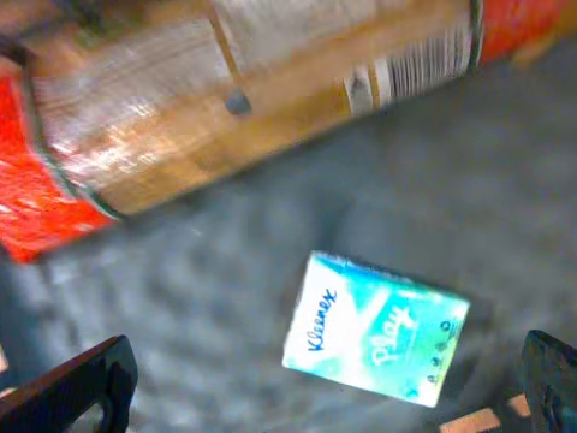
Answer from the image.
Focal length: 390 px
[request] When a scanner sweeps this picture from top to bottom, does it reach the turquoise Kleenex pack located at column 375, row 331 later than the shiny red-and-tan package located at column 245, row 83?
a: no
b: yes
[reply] b
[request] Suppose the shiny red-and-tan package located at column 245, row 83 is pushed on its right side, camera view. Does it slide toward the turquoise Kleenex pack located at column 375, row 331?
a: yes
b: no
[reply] b
